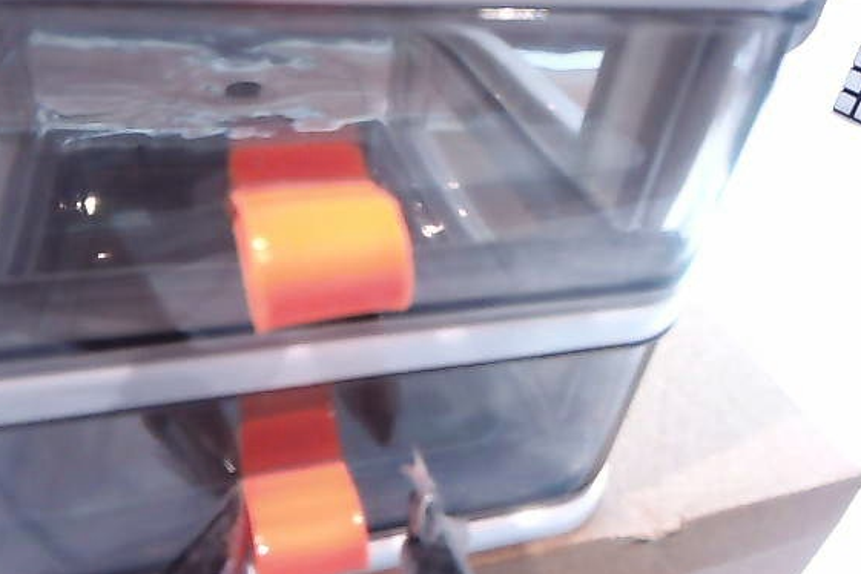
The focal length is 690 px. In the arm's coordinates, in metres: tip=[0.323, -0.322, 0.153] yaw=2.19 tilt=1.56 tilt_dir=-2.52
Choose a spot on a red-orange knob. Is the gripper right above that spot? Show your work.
Red-orange knob: at (300, 522)
Spot straight below the gripper: (328, 518)
Gap right in the image ≈ -0.004 m
Gap up in the image ≈ 0.002 m
Image right, in the arm's axes = (cos(yaw), sin(yaw)) = (cos(2.19), sin(2.19)) = (-0.580, 0.814)
Image up, in the arm's axes = (-sin(yaw), cos(yaw)) = (-0.814, -0.580)
Move = gap right × image right + gap up × image up = -0.004 × (-0.580, 0.814) + 0.002 × (-0.814, -0.580) = (0.001, -0.004) m
New position = tip + move = (0.323, -0.322) + (0.001, -0.004) = (0.324, -0.326) m
Length of the move = √(0.001² + (-0.004)²) = 0.004 m
Lined up (within 0.02 m)? 0.004 < 0.02, so yes
